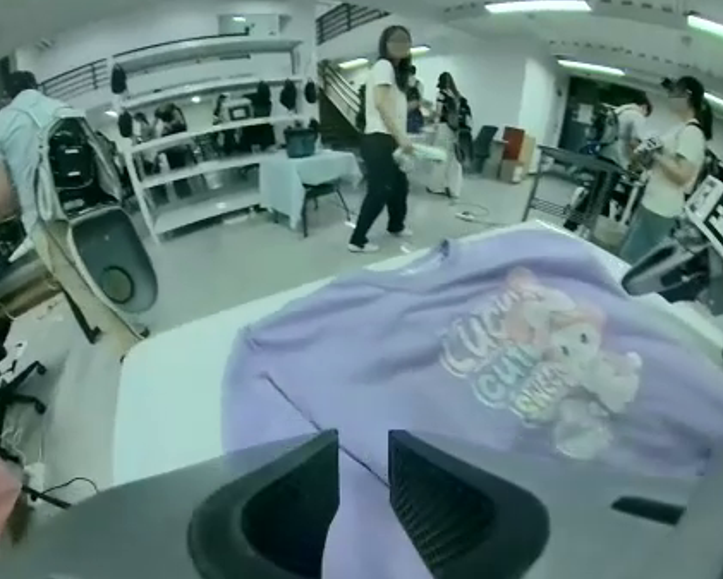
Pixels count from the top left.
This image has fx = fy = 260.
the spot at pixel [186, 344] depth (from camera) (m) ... 0.247
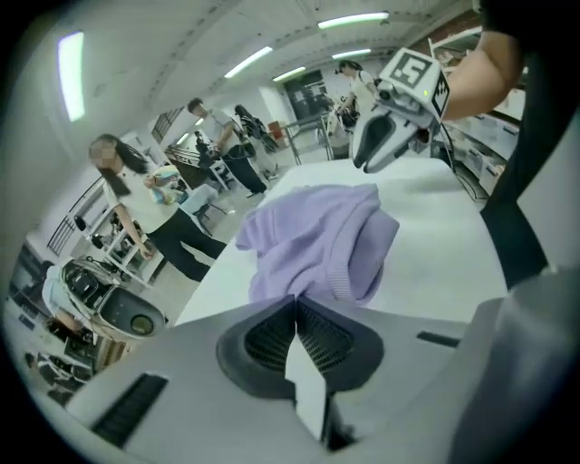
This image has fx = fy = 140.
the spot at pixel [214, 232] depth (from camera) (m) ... 2.099
